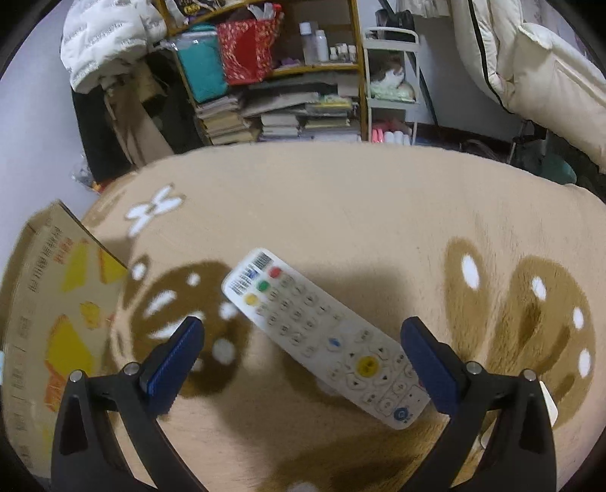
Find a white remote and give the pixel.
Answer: (322,333)
